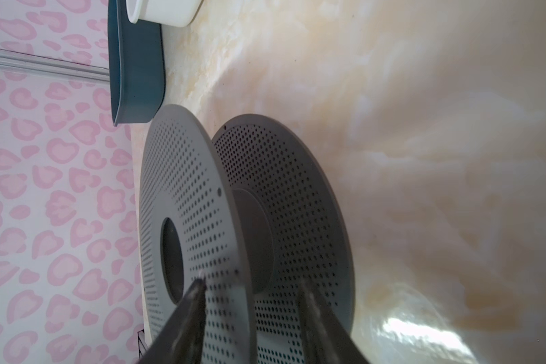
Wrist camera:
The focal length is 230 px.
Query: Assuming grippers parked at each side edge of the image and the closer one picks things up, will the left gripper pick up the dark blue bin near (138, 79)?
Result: yes
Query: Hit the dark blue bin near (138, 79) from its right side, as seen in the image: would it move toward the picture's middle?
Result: no
